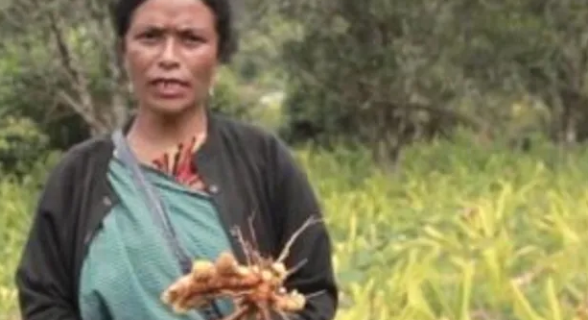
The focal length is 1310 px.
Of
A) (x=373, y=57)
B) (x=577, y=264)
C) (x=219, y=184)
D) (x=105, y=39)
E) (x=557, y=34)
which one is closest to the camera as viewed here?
(x=219, y=184)

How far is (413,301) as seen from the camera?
4.24m

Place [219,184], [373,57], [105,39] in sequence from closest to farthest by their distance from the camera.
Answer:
[219,184]
[105,39]
[373,57]

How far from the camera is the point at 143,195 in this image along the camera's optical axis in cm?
156

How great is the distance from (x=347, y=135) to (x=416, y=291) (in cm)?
970

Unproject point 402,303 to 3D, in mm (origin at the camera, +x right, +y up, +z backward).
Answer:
(380, -505, -4657)

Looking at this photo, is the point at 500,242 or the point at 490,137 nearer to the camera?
the point at 500,242

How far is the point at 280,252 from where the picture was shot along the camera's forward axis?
1.62 m

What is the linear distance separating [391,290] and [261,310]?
3476 millimetres

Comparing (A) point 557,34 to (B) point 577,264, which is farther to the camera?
(A) point 557,34

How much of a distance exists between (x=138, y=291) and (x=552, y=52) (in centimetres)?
1225

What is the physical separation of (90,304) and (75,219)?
0.11 m

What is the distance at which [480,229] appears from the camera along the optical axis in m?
6.46

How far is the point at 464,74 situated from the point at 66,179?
1107 centimetres

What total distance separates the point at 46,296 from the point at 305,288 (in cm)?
32

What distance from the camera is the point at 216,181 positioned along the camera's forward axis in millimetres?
1571

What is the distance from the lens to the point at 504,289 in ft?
16.0

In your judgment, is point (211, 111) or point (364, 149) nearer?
point (211, 111)

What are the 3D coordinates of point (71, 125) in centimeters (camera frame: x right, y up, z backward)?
(-174, 27, -1016)

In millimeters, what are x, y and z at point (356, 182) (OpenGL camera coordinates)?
(486, -174, -10351)

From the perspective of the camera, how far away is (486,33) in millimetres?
11449

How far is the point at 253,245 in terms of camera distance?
1.58 m

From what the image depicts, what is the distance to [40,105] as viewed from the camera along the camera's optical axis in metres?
9.93
